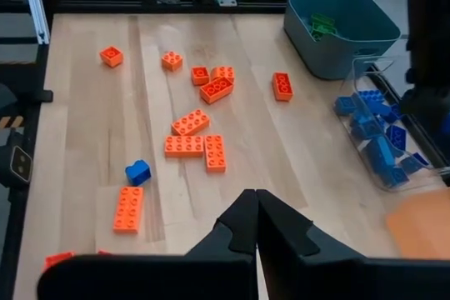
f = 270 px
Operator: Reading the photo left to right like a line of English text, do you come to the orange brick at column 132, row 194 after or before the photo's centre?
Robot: Before.
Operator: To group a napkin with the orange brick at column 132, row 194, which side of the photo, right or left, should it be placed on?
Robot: Left.
